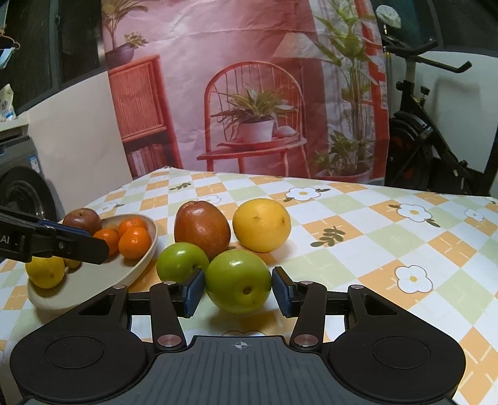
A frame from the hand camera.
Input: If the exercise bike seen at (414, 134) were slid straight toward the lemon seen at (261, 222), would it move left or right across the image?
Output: left
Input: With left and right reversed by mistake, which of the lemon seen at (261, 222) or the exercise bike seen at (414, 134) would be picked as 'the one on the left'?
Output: the exercise bike
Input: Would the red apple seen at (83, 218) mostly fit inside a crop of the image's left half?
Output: yes
